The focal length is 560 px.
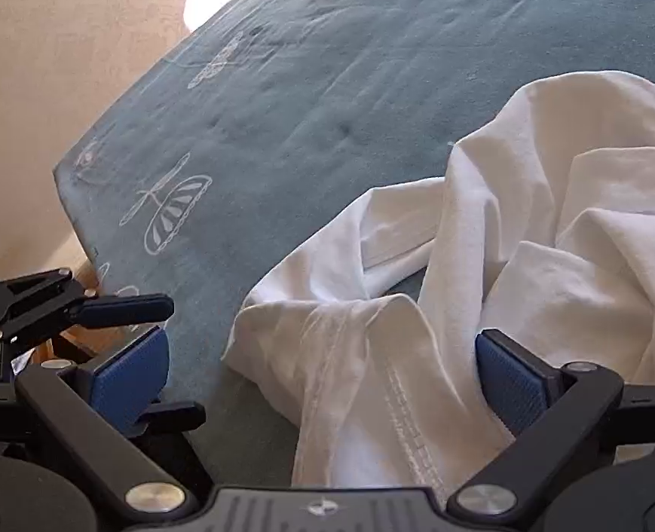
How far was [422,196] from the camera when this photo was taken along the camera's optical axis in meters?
0.338

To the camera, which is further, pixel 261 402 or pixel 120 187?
pixel 120 187

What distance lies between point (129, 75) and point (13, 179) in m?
0.492

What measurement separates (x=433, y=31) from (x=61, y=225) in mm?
1494

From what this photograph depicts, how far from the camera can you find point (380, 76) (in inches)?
19.79

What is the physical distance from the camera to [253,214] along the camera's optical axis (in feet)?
1.583

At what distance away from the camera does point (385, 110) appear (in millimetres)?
457

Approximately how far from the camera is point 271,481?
0.973 feet

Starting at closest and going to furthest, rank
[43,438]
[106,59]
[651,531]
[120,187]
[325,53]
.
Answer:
[651,531] < [43,438] < [325,53] < [120,187] < [106,59]

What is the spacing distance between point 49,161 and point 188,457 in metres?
1.496

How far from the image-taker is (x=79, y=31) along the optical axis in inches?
58.11

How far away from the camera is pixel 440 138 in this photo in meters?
0.392

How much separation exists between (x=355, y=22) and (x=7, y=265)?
1.475 m

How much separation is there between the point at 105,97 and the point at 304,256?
1.503 meters

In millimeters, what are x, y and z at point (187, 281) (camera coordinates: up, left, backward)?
(-15, 122, -481)

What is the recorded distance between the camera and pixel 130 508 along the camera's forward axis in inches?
2.27

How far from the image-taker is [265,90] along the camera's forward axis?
2.127 ft

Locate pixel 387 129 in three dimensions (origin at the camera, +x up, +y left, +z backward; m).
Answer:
(0.108, -0.048, -0.437)

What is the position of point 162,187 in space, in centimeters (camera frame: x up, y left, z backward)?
(9.3, 20.0, -65.4)

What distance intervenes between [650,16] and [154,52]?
1583mm

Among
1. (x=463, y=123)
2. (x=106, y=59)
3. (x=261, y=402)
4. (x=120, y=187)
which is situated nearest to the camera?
(x=261, y=402)

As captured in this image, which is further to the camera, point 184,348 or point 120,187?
point 120,187

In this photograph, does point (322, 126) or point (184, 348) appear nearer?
point (184, 348)
